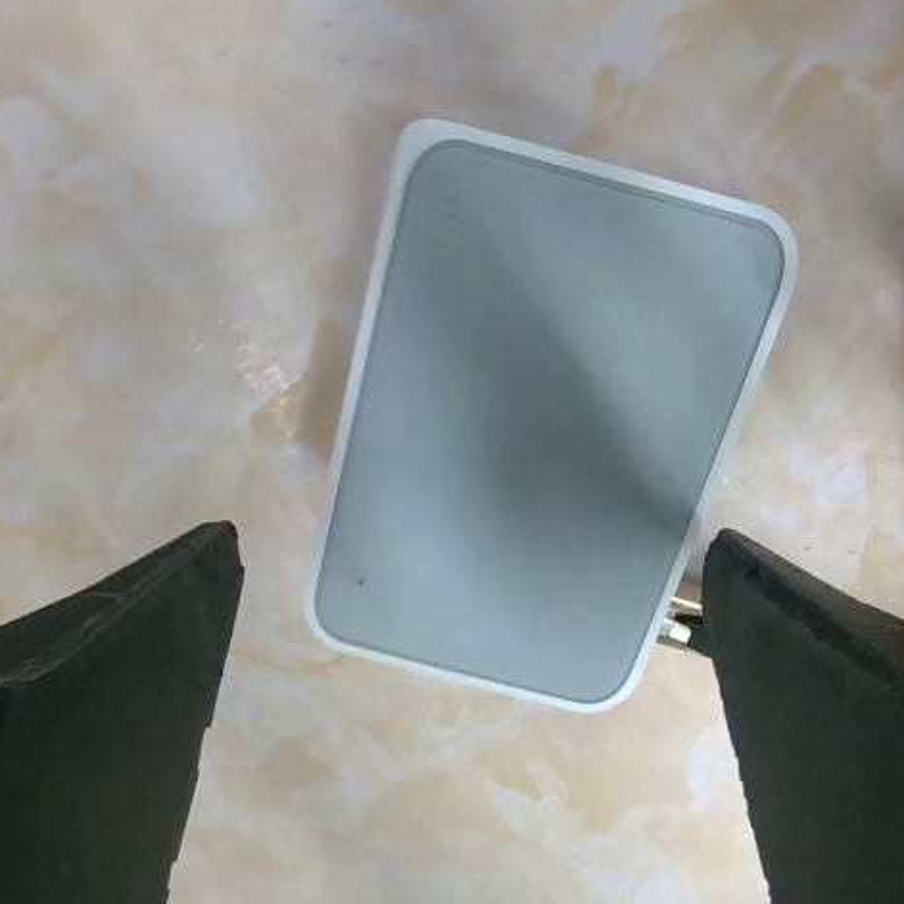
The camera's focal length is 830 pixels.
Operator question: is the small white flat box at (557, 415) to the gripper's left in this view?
Nope
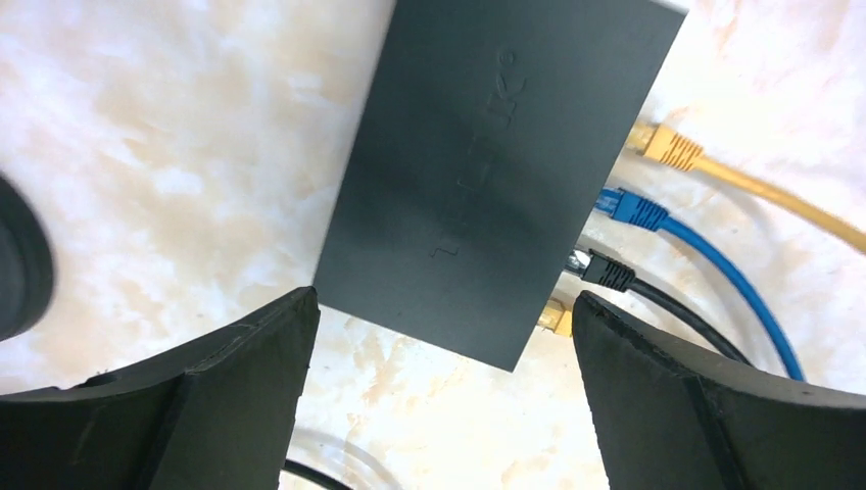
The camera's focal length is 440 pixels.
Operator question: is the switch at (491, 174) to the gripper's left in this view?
Nope
